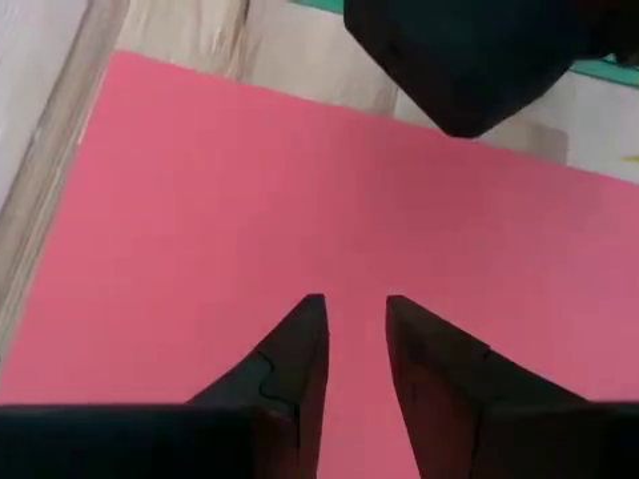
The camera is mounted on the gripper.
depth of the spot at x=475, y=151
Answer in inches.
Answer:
Roughly 8.0 in.
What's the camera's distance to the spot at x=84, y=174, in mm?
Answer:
183 mm, roughly.
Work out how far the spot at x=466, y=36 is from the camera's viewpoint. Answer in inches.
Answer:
Maybe 4.1 in.
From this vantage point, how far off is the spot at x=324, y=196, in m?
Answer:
The camera is 0.191 m from the spot at x=324, y=196.
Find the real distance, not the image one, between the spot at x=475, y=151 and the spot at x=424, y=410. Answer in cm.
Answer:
That's roughly 15.4 cm.
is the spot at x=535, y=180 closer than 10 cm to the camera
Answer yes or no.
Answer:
no
